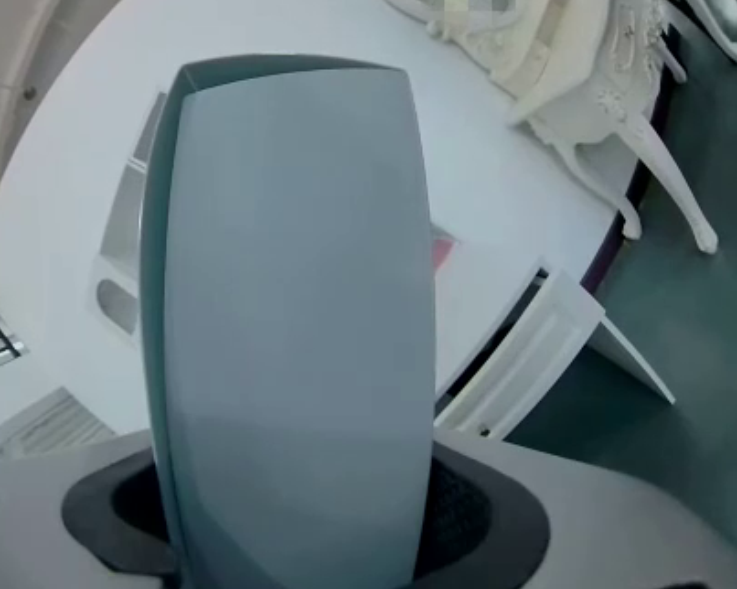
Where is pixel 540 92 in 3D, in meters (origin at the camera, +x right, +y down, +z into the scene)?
(0.592, -0.638, 0.740)

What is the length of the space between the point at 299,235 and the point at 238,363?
38mm

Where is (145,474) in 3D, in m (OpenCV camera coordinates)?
(-0.061, 0.054, 0.055)

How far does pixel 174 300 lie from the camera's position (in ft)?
0.21

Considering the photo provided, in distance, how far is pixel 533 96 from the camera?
2.591ft

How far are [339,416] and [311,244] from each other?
4.7 centimetres

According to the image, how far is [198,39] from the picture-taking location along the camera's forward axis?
31.06 inches

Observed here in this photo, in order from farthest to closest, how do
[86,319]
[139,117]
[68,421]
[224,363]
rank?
1. [68,421]
2. [86,319]
3. [139,117]
4. [224,363]

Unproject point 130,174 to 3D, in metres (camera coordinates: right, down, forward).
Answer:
(-0.880, -0.461, 0.749)

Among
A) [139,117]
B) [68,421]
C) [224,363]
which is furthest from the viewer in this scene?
[68,421]

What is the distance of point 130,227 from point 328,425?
1320mm

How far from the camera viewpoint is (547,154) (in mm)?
974

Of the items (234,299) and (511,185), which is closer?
(234,299)

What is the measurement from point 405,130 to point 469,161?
1.07 m

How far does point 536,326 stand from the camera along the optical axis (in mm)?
467

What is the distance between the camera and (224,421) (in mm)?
65

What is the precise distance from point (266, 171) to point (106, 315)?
131.9 cm

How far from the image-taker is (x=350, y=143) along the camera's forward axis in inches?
2.88

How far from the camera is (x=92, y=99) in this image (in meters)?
0.80

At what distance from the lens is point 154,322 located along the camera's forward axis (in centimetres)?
6.0

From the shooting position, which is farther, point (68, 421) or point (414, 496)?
point (68, 421)

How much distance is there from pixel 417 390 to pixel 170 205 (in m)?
0.09
